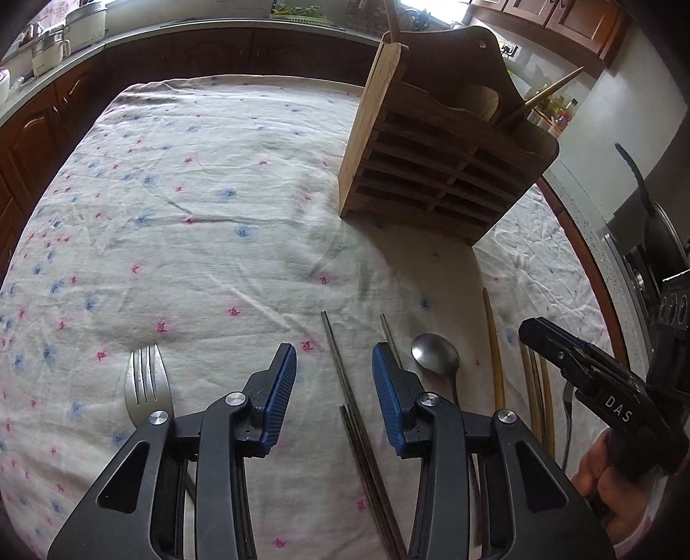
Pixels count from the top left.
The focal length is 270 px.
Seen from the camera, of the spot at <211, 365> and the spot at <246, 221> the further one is the spot at <246, 221>.
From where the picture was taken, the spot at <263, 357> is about 139 millimetres away.
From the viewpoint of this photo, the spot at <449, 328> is 181 millimetres away.
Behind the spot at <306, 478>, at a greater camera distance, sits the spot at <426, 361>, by 50 millimetres.
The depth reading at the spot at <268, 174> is 211 millimetres.
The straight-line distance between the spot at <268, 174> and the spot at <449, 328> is 192 millimetres.
